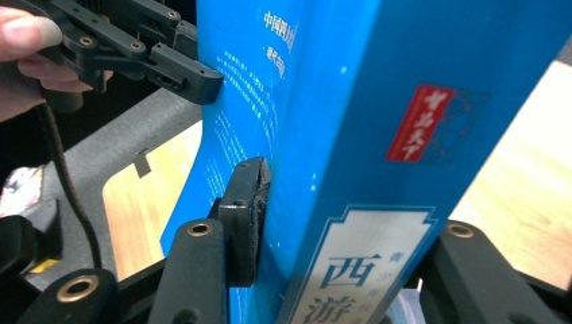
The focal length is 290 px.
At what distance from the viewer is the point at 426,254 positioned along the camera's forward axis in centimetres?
7.0

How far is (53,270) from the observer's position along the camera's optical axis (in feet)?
3.805

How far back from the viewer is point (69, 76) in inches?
7.59

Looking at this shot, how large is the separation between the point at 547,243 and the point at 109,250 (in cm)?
128.1

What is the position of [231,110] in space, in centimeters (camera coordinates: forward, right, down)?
(16.0, -2.9, -2.8)

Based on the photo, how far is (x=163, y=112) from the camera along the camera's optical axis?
149.4 cm

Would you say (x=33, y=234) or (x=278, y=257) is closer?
(x=278, y=257)

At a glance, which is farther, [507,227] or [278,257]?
[507,227]

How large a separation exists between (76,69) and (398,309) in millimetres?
273

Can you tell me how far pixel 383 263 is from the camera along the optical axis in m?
0.064

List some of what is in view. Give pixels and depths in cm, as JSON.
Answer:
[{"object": "book", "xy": [351, 101], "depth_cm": 3.9}]

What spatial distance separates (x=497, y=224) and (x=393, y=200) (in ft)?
0.971

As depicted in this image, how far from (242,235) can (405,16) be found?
0.183 feet

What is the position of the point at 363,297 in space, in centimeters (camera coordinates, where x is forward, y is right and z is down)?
(7.2, 1.9, 3.3)

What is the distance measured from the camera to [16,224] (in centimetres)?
35.9

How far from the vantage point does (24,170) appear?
151.5 centimetres

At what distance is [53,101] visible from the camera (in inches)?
8.64

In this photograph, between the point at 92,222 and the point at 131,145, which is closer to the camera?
the point at 92,222
